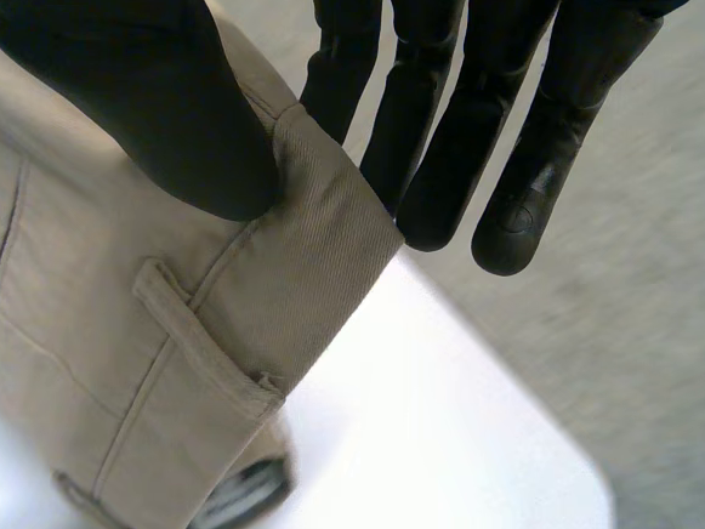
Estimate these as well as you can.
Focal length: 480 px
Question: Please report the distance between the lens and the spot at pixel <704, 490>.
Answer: 660 mm.

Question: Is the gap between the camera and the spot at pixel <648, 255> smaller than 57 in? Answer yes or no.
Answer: Yes.

